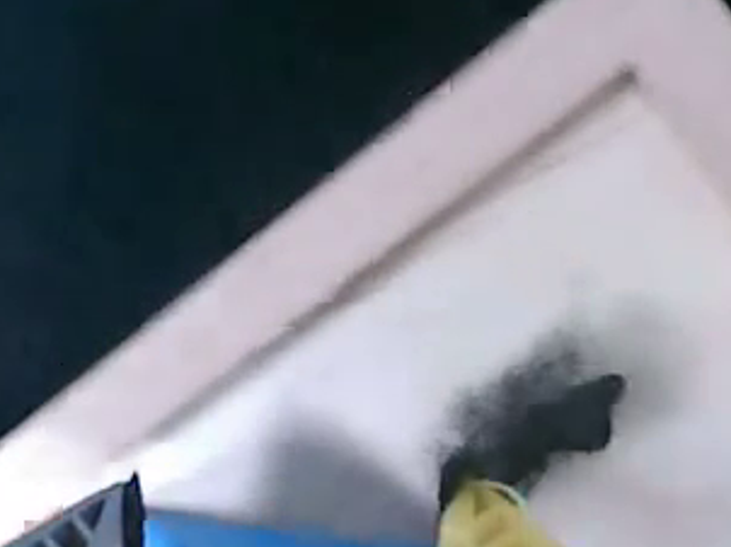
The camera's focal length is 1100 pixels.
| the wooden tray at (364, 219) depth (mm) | 119 |
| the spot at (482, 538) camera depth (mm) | 116 |
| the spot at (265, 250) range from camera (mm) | 121 |
